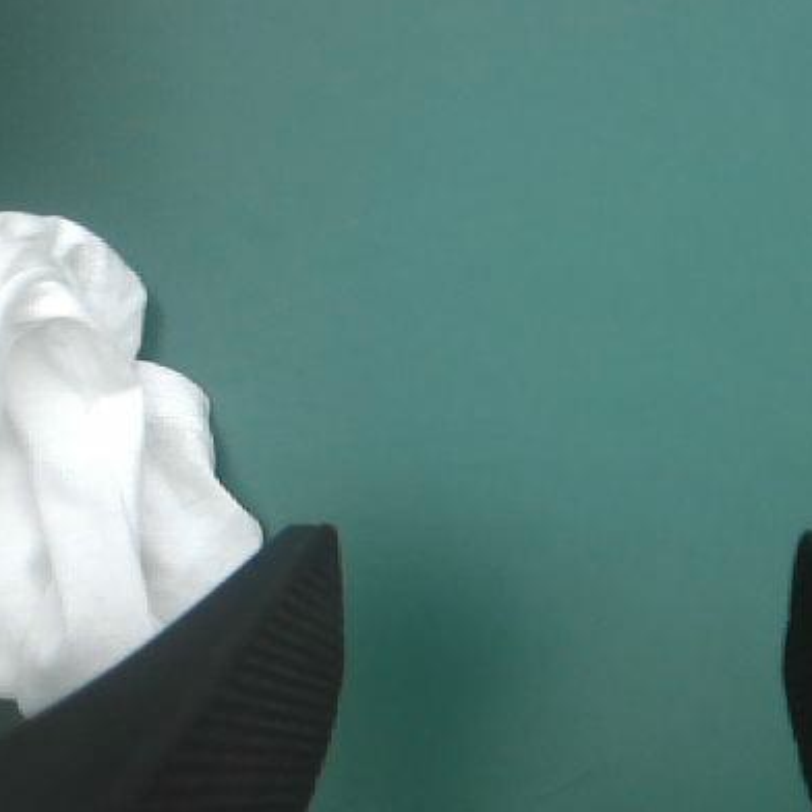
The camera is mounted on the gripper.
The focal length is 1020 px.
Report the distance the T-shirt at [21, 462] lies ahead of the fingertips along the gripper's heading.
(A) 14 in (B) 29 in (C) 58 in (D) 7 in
(D) 7 in
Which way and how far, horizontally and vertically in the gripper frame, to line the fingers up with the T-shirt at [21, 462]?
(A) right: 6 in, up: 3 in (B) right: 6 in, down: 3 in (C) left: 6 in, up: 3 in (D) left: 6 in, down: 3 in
(D) left: 6 in, down: 3 in
